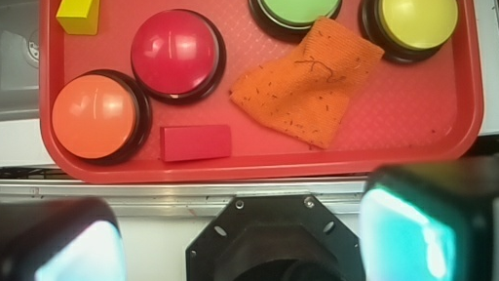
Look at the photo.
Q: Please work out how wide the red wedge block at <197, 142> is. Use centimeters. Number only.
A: 3
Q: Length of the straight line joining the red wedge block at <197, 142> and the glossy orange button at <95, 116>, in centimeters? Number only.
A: 9
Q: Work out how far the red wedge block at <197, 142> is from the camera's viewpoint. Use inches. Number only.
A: 11
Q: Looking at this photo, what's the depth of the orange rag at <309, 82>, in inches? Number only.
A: 11
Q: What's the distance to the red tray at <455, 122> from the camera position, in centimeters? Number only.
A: 30
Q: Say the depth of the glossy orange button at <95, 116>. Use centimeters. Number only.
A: 27
